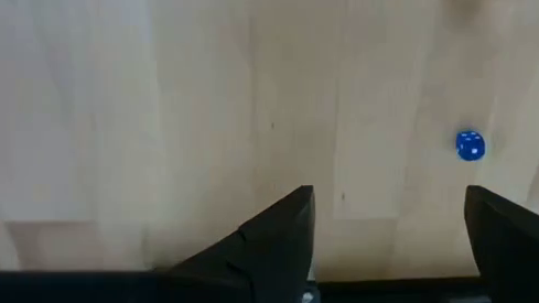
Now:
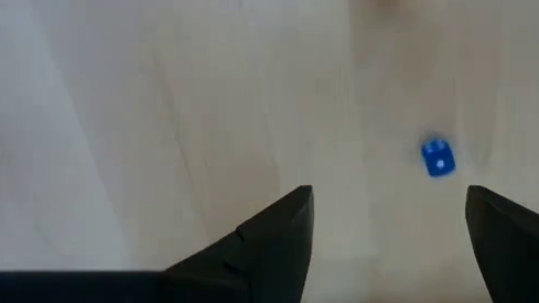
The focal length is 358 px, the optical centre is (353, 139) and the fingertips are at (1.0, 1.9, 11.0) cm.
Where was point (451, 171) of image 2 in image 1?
[480, 156]
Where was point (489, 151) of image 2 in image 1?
[504, 144]
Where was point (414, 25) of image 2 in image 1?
[481, 38]
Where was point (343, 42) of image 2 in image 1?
[423, 40]
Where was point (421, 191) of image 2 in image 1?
[449, 169]
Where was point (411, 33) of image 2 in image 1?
[477, 43]
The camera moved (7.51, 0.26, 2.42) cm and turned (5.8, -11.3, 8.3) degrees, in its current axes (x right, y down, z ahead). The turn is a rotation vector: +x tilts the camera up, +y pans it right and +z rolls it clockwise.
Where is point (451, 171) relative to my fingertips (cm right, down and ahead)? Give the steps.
Match in image 1: (480, 156)
Lens distortion: small
Corrected for the turn = (480, 156) rotated by (-5.8, 11.3, -8.3) degrees = (572, 170)
Shift in x = 572 - 451 = 121 px
Pixels from centre = 572 - 353 = 219 px
Depth = (focal length * move right - pixels from centre * move ahead) / shift = (358 * 7.51 - 219 * 2.42) / 121 = (2688.58 - 529.98) / 121 = 2158.6 / 121 = 17.8 cm
Right of the camera = (x - centre x) * depth / focal length = (451 - 353) * 17.8 / 358 = 4.9 cm
Down from the camera = (y - centre y) * depth / focal length = (171 - 139) * 17.8 / 358 = 1.6 cm
Offset = (right, down, depth) - fingertips = (4.9, 1.6, 17.8) - (1.0, 1.9, 11.0) = (3.9, -0.3, 6.8) cm
Would the fingertips close on that exact spot? no
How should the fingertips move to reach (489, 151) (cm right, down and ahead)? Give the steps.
Match in image 1: (504, 144)
Lens distortion: small
Corrected for the turn = (504, 144) rotated by (-5.8, 11.3, -8.3) degrees = (598, 153)
Shift in x = 598 - 489 = 109 px
Pixels from centre = 598 - 353 = 245 px
Depth = (focal length * move right - pixels from centre * move ahead) / shift = (358 * 7.51 - 245 * 2.42) / 109 = (2688.58 - 592.9) / 109 = 2095.68 / 109 = 19.2 cm
Right of the camera = (x - centre x) * depth / focal length = (489 - 353) * 19.2 / 358 = 7.3 cm
Down from the camera = (y - centre y) * depth / focal length = (151 - 139) * 19.2 / 358 = 0.6 cm
Offset = (right, down, depth) - fingertips = (7.3, 0.6, 19.2) - (1.0, 1.9, 11.0) = (6.3, -1.3, 8.2) cm
Would the fingertips close on that exact spot? no
